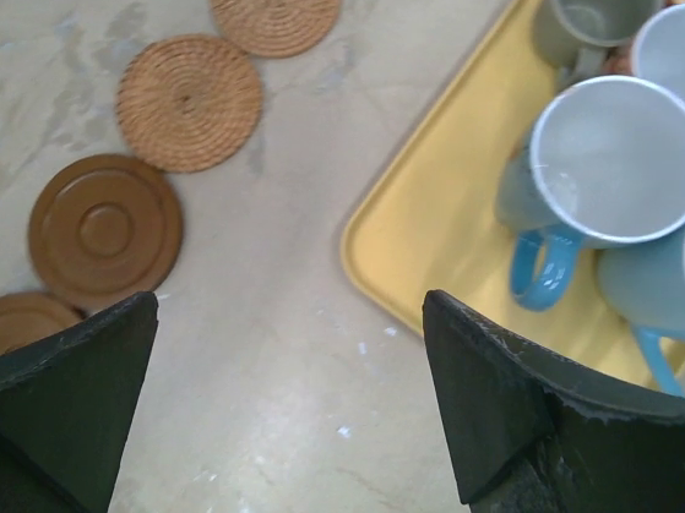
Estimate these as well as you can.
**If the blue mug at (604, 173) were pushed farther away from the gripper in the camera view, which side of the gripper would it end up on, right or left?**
right

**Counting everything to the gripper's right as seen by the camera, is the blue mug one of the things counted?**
yes

